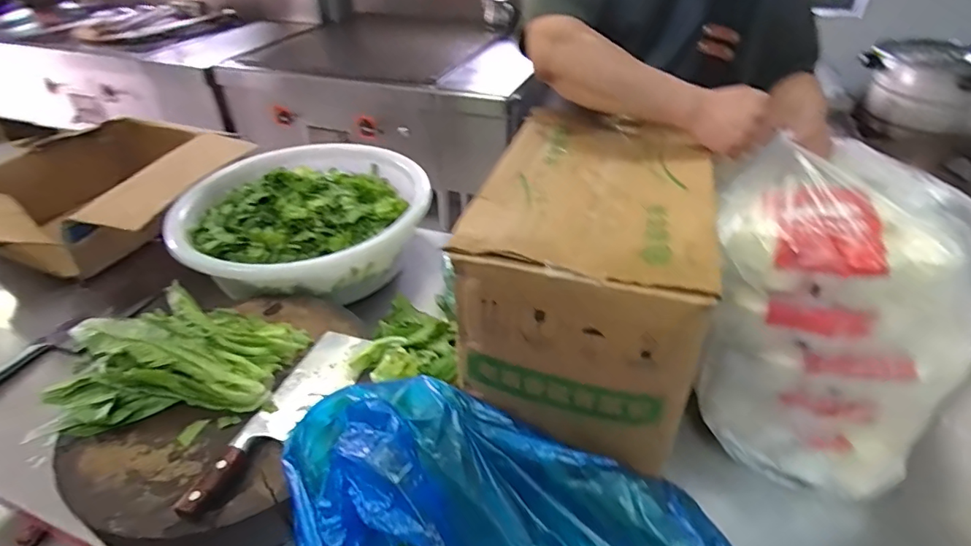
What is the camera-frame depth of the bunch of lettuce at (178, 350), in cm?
74.0
